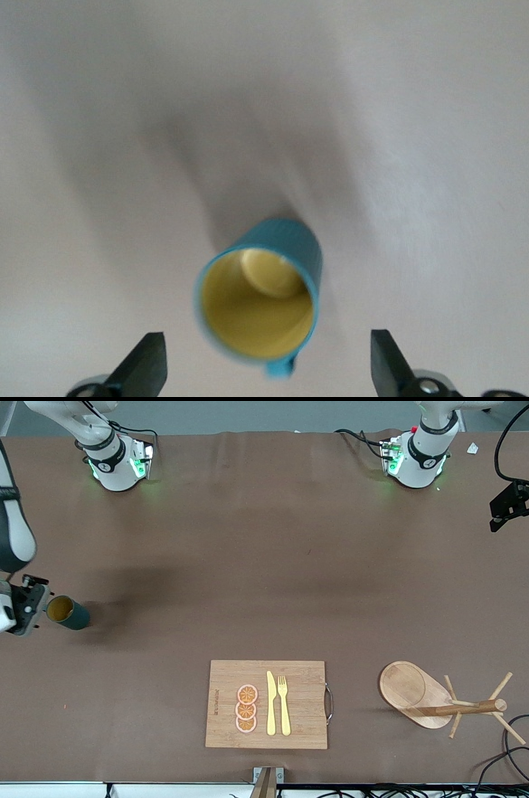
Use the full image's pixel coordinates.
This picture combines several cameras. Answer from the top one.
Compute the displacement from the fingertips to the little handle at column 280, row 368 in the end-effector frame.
The fingertips need to go 0.4 centimeters to the right, 5.6 centimeters down and 6.7 centimeters forward.

